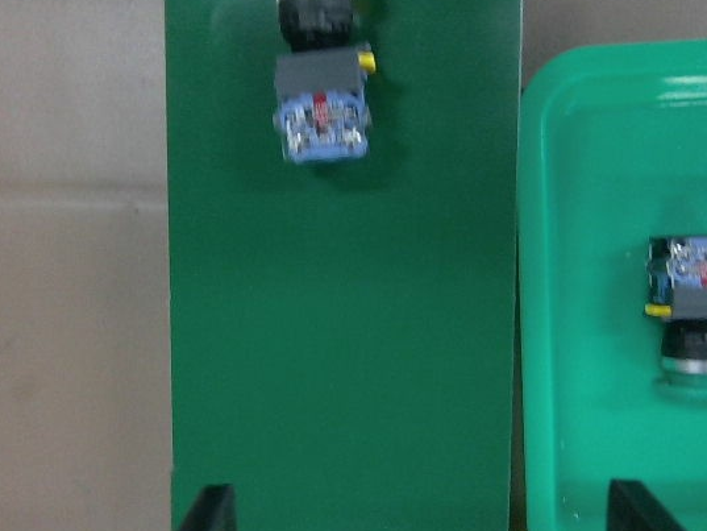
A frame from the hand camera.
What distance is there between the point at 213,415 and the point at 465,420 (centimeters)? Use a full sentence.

The actual distance between the point at 213,415 and the point at 465,420 is close to 10.8 cm.

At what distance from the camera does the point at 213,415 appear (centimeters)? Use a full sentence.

The distance between the lens and the point at 213,415 is 26.6 cm.

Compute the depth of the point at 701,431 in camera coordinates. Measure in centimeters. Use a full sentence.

The z-distance from the camera to the point at 701,431 is 31.3 cm.

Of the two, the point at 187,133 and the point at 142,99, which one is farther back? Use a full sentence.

Of the pair the point at 187,133 and the point at 142,99, the one farther out is the point at 142,99.

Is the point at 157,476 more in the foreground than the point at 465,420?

no

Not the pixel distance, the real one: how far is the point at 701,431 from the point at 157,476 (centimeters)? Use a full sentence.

The vector from the point at 701,431 to the point at 157,476 has a length of 29.9 cm.

